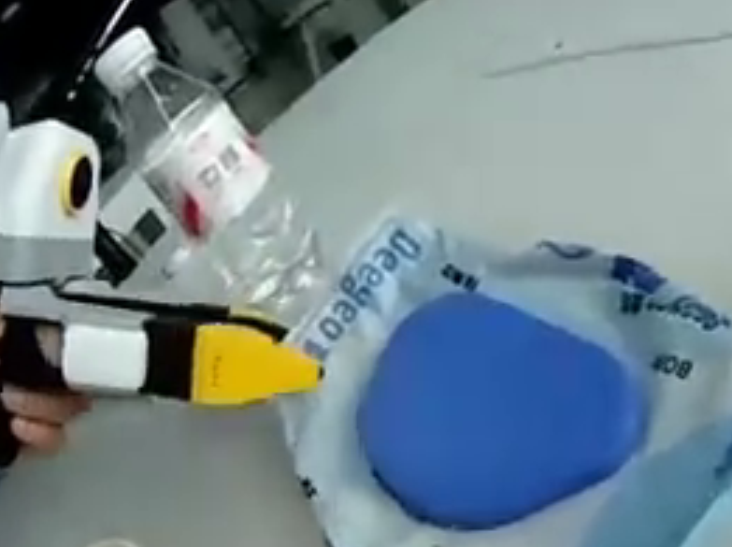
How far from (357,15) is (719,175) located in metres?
4.457

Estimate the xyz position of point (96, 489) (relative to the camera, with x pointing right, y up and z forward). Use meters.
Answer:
(-0.192, -0.128, 0.351)

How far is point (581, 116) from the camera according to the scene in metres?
0.299

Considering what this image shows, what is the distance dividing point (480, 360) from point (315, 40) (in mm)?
5033

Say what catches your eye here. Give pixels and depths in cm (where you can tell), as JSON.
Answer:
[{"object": "water bottle", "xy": [206, 194]}, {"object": "long white strip", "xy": [696, 35], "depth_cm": 30.8}]

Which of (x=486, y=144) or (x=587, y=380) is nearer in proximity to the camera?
(x=587, y=380)

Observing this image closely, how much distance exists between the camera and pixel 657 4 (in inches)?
15.24

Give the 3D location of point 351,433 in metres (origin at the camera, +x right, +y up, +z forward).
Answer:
(-0.006, -0.055, 0.204)

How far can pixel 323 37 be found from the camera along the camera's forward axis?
471.8 cm

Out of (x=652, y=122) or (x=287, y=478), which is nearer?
(x=287, y=478)

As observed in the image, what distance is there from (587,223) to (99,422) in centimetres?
39.2

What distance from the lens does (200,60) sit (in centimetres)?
504.5

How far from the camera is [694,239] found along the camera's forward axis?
0.597 ft

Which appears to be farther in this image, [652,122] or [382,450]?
[652,122]

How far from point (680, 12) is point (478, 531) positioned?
1.237 ft

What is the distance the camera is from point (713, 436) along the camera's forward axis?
11.7 cm

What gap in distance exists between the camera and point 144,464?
1.061 feet

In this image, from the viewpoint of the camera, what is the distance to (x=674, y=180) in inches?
8.36
